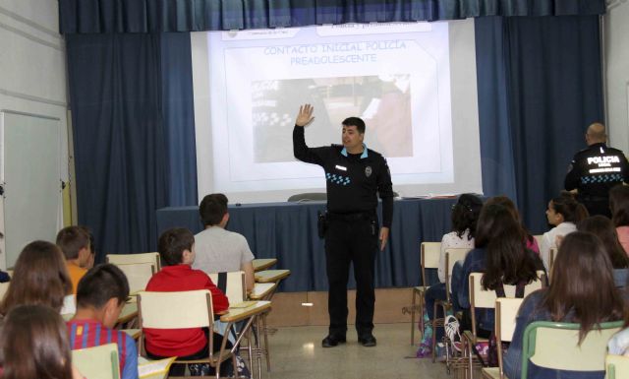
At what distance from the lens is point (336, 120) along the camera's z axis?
8586 millimetres

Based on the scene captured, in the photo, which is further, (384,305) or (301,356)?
(384,305)

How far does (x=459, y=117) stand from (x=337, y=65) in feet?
4.60

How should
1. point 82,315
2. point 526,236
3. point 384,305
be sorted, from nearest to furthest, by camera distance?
point 82,315
point 526,236
point 384,305

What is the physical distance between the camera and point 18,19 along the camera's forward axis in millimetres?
7520

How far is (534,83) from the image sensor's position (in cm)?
866

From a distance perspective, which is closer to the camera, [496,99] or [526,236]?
[526,236]

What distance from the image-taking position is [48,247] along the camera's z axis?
122 inches

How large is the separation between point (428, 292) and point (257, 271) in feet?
3.81

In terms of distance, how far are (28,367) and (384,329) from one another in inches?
198

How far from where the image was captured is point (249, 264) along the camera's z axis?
15.9 ft

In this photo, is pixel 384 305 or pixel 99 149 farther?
pixel 99 149

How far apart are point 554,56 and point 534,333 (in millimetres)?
6528

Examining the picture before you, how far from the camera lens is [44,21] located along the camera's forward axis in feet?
26.9

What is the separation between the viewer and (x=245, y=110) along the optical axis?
28.4 ft

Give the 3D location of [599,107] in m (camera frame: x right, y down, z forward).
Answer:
(3.04, -0.87, 8.65)

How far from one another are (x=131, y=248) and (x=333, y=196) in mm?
3726

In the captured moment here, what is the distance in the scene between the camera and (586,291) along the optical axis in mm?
2689

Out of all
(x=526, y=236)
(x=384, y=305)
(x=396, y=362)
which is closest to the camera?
(x=526, y=236)

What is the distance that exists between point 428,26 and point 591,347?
20.6ft

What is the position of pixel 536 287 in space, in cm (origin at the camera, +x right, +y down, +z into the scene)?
(106, 47, 386)

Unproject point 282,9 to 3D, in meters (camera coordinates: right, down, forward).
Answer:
(-0.33, -1.88, 8.46)

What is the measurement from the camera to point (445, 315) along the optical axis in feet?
16.2
